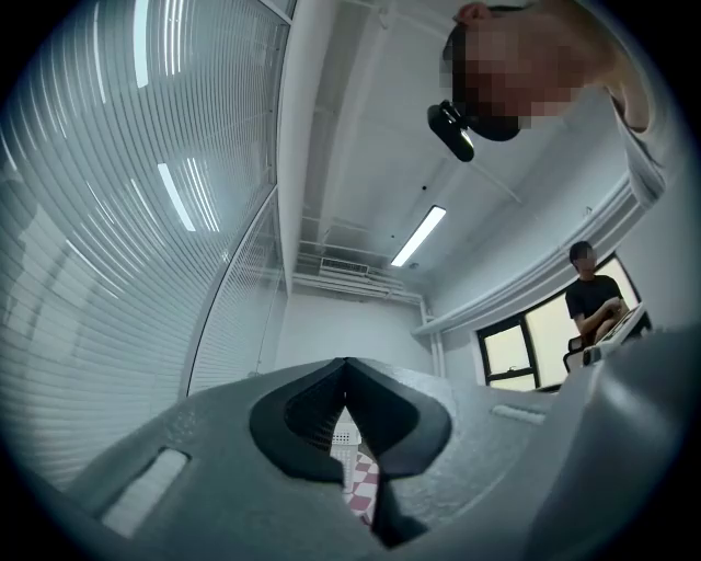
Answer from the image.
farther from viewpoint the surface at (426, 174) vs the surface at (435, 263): The surface at (435, 263)
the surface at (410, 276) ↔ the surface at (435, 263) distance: 65cm
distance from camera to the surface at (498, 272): 219cm
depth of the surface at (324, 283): 323cm
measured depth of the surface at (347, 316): 347cm
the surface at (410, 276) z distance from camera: 377cm
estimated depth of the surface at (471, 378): 233cm
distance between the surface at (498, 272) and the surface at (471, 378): 194cm
